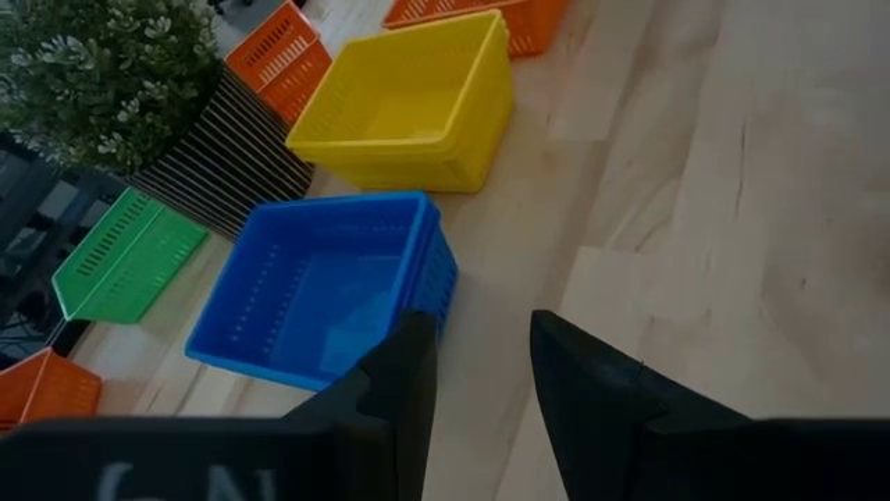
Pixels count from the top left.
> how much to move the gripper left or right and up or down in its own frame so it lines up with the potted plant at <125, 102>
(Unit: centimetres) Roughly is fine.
23 cm left, 5 cm up
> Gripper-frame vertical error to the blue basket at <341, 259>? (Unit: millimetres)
68 mm down
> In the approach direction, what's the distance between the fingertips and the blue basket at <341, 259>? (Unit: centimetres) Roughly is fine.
About 23 cm
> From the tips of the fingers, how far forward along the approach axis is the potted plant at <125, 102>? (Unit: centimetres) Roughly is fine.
About 22 cm
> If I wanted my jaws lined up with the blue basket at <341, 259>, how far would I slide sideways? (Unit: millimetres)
94 mm left
